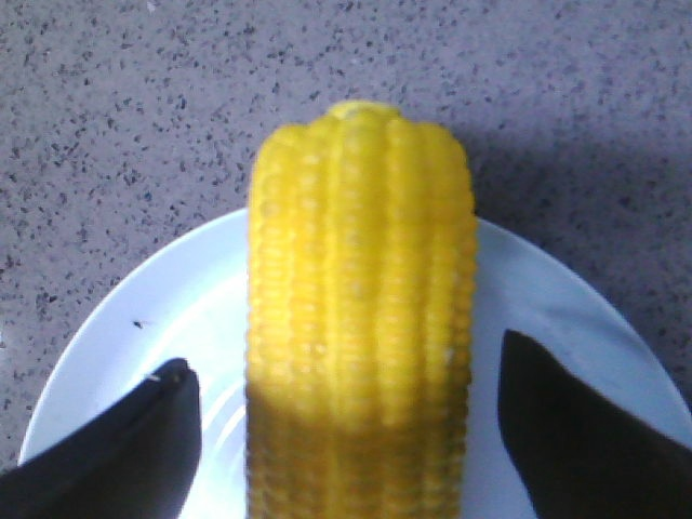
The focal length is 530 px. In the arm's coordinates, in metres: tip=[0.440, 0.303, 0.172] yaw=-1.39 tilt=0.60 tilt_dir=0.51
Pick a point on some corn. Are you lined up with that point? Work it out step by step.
Corn: at (362, 314)
Spot straight below the gripper: (356, 393)
Gap right in the picture ≈ 0.006 m
Gap up in the picture ≈ 0.015 m
Picture right, in the arm's axes = (cos(yaw), sin(yaw)) = (cos(-1.39), sin(-1.39)) = (0.180, -0.984)
Picture up, in the arm's axes = (-sin(yaw), cos(yaw)) = (0.984, 0.180)
Move = gap right × picture right + gap up × picture up = 0.006 × (0.180, -0.984) + 0.015 × (0.984, 0.180) = (0.016, -0.003) m
Target = tip + move = (0.440, 0.303) + (0.016, -0.003) = (0.456, 0.300) m
Length of the move = √(0.016² + (-0.003)²) = 0.016 m
Lined up (within 0.02 m)? 0.016 < 0.02, so yes
